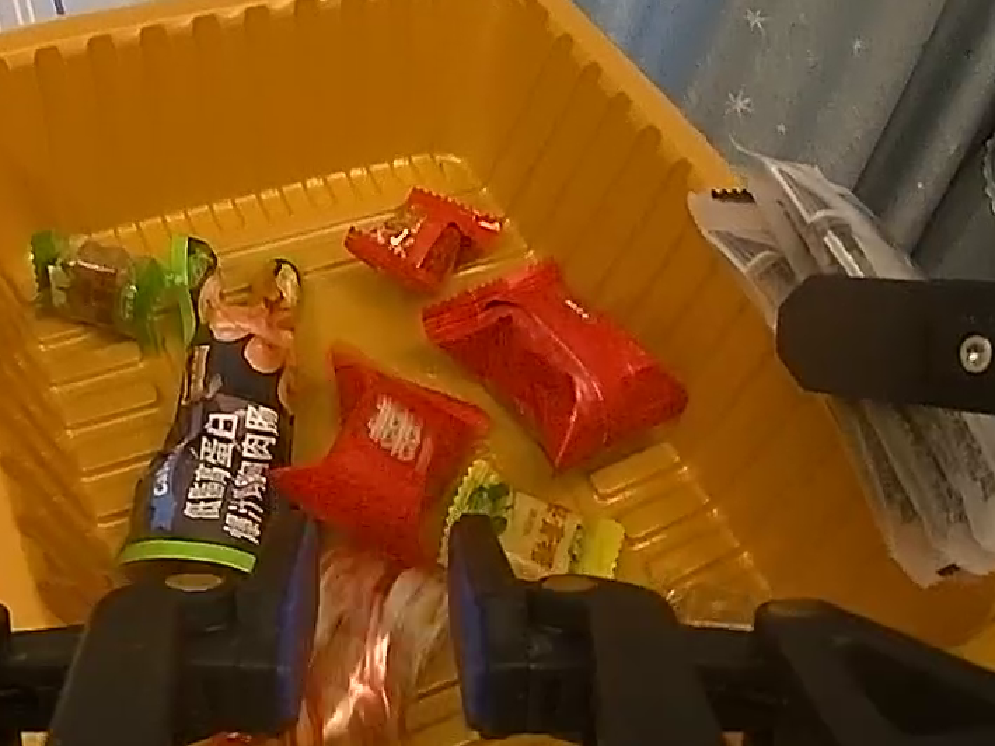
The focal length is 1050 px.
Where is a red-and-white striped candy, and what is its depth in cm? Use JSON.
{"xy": [367, 651], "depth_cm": 22.6}
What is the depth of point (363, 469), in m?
0.246
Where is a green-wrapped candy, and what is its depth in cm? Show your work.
Position in the image: (115, 286)
Opposite edges: (36, 287), (189, 295)
Span in the image = √((189 − 36)² + (295 − 287)²) = 153 px
True span ≈ 4.5 cm
Depth = focal length × true span ÷ span in the image = 1050 × 4.5 ÷ 153 = 30.9 cm
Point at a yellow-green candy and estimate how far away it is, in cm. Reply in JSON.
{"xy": [543, 525], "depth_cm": 26.0}
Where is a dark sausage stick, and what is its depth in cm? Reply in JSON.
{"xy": [220, 462], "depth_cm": 25.2}
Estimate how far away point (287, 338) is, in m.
0.285
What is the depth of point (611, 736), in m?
0.073
